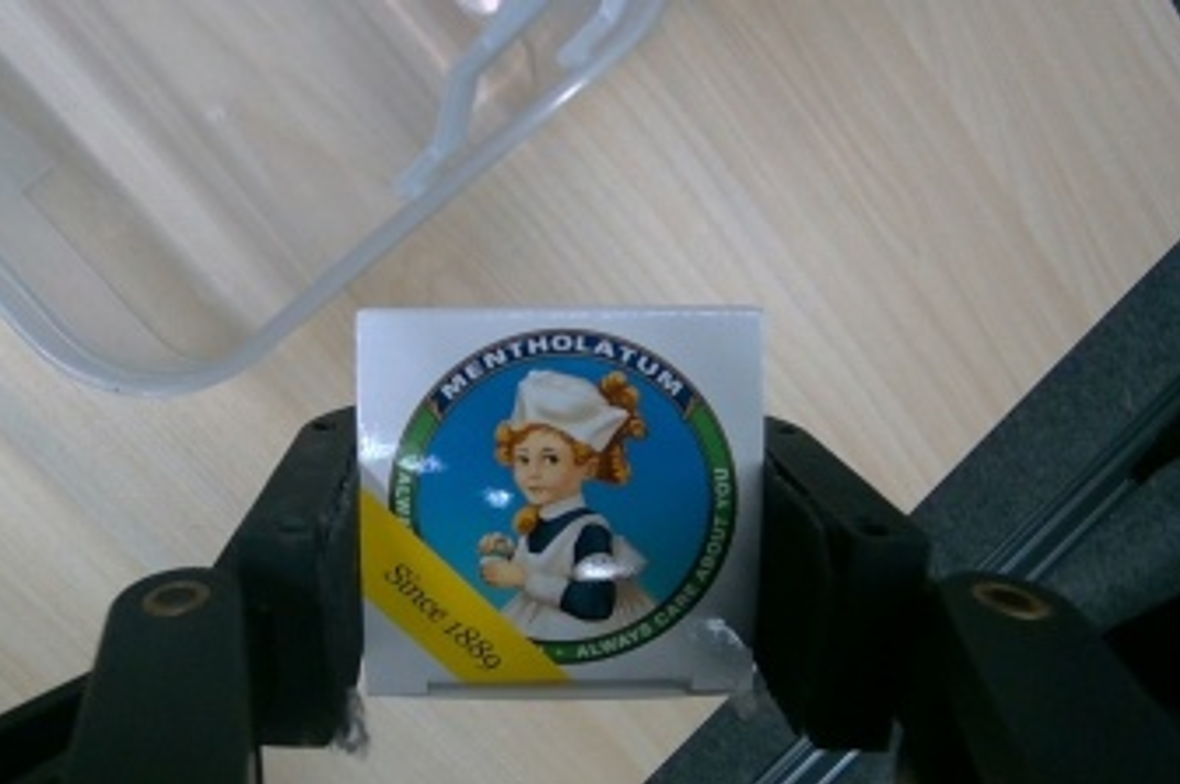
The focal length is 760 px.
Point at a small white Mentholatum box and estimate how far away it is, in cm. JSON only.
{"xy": [561, 421], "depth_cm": 8.4}
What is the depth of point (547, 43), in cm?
29.0
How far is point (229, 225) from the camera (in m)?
0.271
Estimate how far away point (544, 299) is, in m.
0.296
